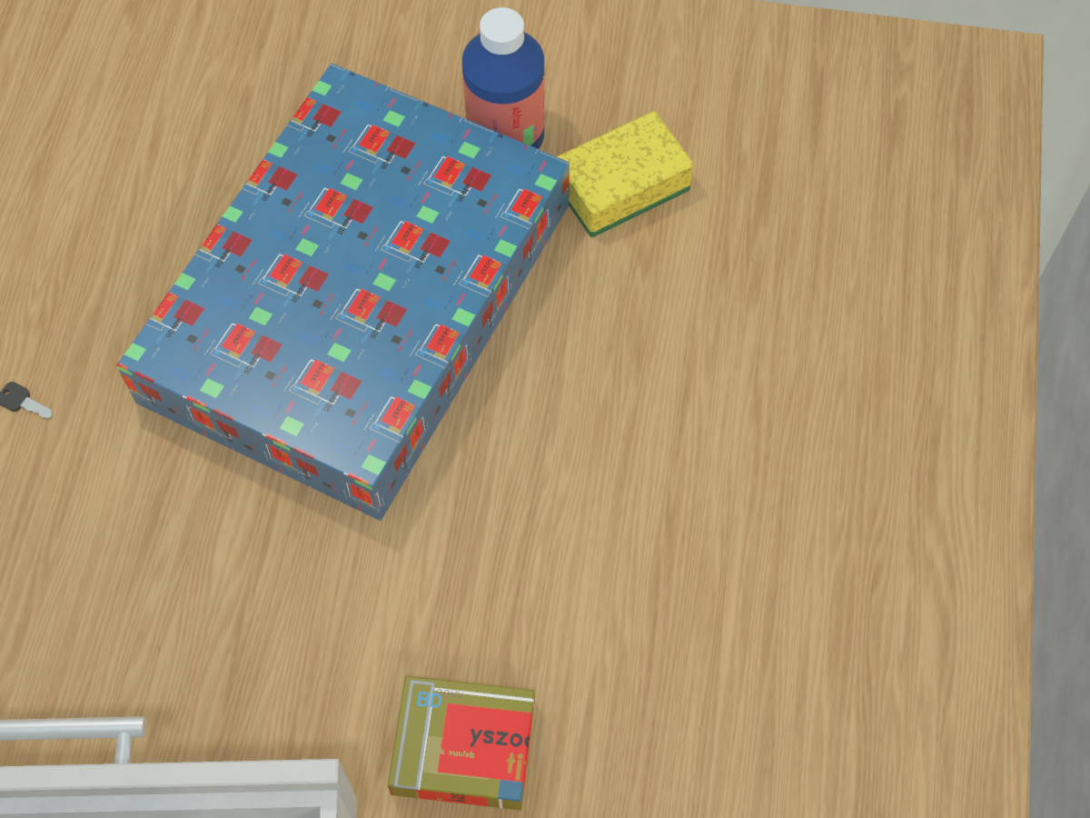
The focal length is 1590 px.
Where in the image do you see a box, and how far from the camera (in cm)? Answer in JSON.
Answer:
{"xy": [462, 743], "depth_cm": 95.9}

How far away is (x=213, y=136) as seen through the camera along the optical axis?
1191mm

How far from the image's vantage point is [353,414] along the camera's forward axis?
40.30 inches

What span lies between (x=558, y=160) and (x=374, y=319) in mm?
177

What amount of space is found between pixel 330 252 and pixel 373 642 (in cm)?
26.6

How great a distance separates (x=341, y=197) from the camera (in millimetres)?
1099

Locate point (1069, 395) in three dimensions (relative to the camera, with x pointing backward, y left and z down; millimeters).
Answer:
(-1379, -456, -11)

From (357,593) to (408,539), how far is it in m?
0.049

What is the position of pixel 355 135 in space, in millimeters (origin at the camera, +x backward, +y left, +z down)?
(-1122, 134, -193)

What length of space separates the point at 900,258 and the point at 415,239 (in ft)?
1.147

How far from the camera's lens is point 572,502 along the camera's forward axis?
1.058 m

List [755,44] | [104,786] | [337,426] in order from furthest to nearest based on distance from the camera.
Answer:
[755,44]
[337,426]
[104,786]

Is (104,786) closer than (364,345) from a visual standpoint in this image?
Yes

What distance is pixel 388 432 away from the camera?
1018mm

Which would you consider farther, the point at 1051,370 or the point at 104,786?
the point at 1051,370

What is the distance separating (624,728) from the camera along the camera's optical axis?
99.0 cm

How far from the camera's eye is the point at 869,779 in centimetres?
97.5

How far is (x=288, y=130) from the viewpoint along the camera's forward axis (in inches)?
44.25
